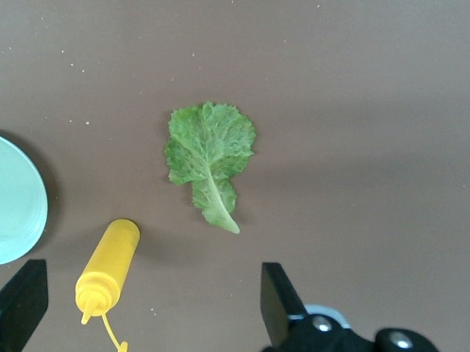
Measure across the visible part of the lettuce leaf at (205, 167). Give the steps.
True size ≈ 13.7 cm
Edge pixels: (198, 207), (217, 104)
Size in the image = √((217 − 198)² + (207 − 104)²) = 105 px
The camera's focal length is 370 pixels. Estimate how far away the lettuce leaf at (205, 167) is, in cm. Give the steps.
Depth = focal length × true size ÷ size in the image = 370 × 13.7 ÷ 105 = 48.3 cm
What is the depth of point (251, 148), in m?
0.477
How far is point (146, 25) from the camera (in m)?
0.447
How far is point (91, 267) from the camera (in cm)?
38.4
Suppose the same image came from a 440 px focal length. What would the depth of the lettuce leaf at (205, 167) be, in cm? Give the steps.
Depth = focal length × true size ÷ size in the image = 440 × 13.7 ÷ 105 = 57.4 cm
